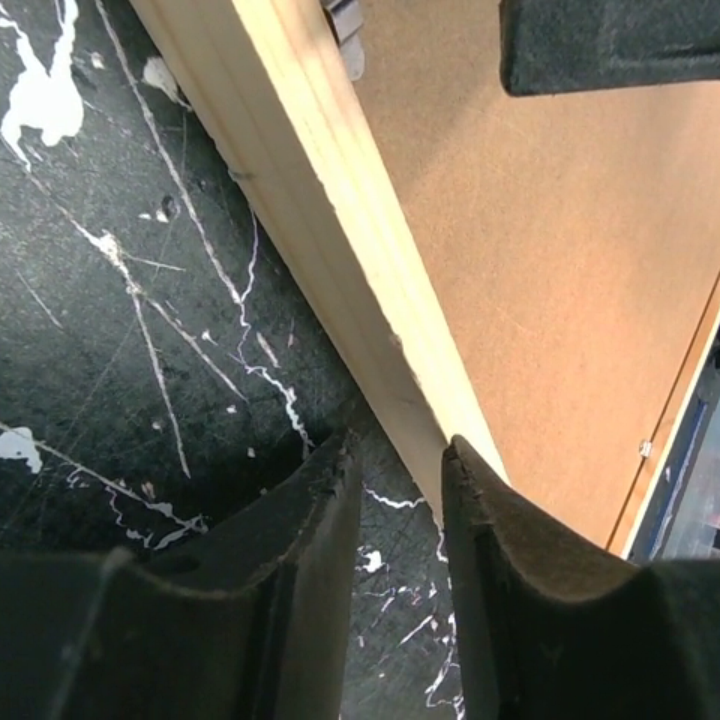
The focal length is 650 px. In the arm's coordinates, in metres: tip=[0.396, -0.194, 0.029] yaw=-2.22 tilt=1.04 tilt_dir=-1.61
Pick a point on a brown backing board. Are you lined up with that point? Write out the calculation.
Brown backing board: pixel (575, 195)
Spot straight below the gripper: (391, 441)
Error right in the picture ≈ 0.109 m
Error up in the picture ≈ 0.047 m
Picture right, in the arm's axes = (cos(yaw), sin(yaw)) = (cos(-2.22), sin(-2.22)) = (-0.605, -0.797)
Picture up, in the arm's axes = (-sin(yaw), cos(yaw)) = (0.797, -0.605)
Move = error right · picture right + error up · picture up = 0.109 · (-0.605, -0.797) + 0.047 · (0.797, -0.605) = (-0.028, -0.115) m
New position = tip + move = (0.396, -0.194) + (-0.028, -0.115) = (0.368, -0.309) m
Distance to move = √((-0.028)² + (-0.115)²) = 0.118 m
Lined up (within 0.02 m)? 0.118 ≥ 0.02, so no
